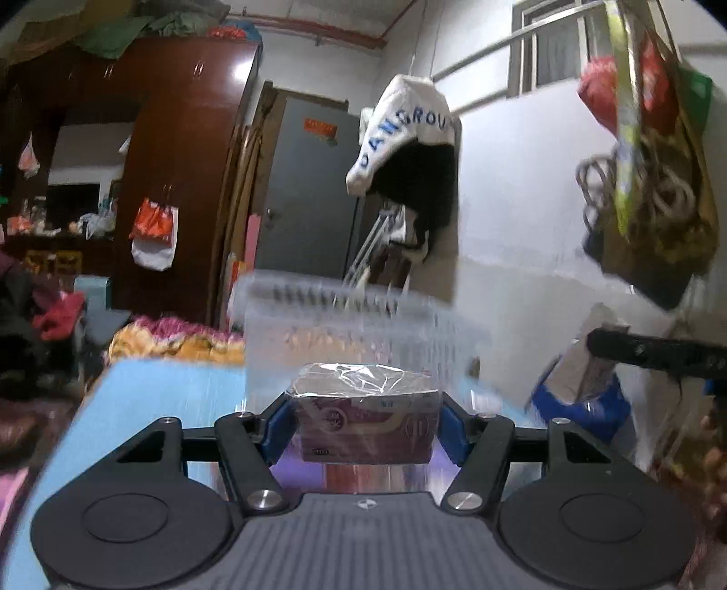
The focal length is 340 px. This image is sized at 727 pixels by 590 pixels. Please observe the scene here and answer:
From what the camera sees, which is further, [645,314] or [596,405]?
[596,405]

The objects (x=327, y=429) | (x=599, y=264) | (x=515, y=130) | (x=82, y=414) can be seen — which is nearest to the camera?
(x=327, y=429)

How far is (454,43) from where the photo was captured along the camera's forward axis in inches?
54.08

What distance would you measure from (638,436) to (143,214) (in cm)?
271.0

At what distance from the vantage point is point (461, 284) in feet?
4.330

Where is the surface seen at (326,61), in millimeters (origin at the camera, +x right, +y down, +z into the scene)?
(-343, -2423, 2434)

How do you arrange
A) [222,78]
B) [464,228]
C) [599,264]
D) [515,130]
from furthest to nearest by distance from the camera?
[222,78]
[464,228]
[515,130]
[599,264]

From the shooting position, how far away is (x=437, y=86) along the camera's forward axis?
5.012 ft

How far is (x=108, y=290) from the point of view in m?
1.907

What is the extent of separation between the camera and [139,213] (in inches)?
73.62

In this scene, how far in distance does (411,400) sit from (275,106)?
3.024 metres

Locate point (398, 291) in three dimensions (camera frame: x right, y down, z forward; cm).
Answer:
(18.6, -16.1, 178.1)

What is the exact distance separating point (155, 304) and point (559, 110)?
8.449 feet

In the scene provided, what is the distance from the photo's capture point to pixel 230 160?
6.940ft

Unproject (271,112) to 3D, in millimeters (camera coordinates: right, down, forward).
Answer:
(-781, -1786, 2410)

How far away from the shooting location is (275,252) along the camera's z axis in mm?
2634

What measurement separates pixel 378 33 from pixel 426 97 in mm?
1968

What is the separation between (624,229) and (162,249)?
7.965 feet

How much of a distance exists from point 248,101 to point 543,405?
2.932 m

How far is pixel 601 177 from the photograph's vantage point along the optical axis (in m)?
0.503

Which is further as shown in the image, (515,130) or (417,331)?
(515,130)

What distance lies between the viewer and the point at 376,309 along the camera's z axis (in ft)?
1.647

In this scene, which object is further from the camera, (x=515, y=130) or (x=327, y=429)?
(x=515, y=130)
